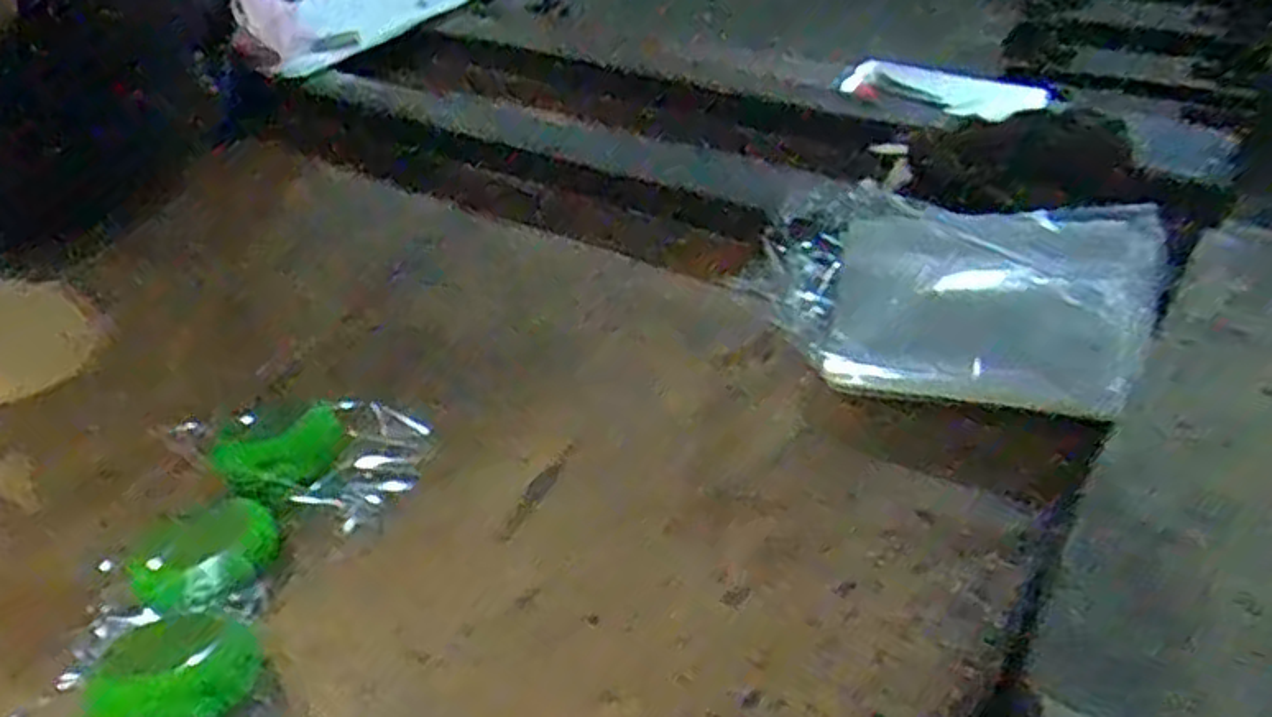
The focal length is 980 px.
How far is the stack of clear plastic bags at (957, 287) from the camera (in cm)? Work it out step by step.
Edges: (746, 282), (1156, 308)
Actual size ≈ 29.4 cm
Size in pixels = √((1156 − 746)² + (308 − 282)²) = 411 px
Depth = focal length × actual size ÷ size in pixels = 980 × 29.4 ÷ 411 = 70.1 cm
